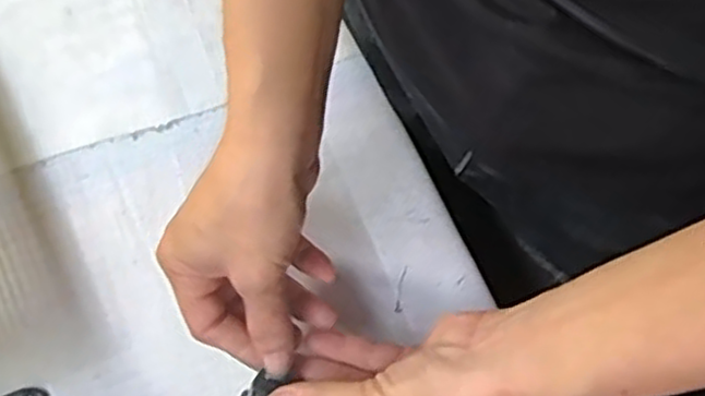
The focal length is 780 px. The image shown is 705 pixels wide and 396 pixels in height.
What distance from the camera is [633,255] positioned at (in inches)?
12.39

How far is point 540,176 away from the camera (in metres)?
0.382

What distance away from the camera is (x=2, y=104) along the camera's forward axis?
0.448 meters

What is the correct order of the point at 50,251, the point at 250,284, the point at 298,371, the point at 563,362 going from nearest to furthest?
the point at 563,362 < the point at 250,284 < the point at 298,371 < the point at 50,251

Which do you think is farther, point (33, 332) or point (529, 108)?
point (33, 332)

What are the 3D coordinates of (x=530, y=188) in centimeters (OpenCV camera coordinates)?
(9.0, -0.5, 39.6)

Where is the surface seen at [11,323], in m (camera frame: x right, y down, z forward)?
(-0.184, 0.068, 0.413)

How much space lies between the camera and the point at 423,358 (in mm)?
322

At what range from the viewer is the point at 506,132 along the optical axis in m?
0.359

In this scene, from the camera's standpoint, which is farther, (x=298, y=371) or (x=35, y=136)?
(x=35, y=136)

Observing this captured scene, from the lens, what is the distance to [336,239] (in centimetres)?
43.2

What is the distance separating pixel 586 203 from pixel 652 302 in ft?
0.332

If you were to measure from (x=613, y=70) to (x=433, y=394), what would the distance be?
145 mm

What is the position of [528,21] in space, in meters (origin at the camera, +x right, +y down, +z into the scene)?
(0.069, -0.069, 0.306)

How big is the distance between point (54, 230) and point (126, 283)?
0.170 ft

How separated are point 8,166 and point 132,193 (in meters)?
0.074

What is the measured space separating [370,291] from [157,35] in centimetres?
19.8

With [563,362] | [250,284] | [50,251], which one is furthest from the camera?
[50,251]

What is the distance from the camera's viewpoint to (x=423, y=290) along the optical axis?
0.430 metres

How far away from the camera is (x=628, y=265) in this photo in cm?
31.1

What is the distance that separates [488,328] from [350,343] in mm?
82

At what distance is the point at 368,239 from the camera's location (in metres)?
0.434

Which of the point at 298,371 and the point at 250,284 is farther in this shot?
the point at 298,371
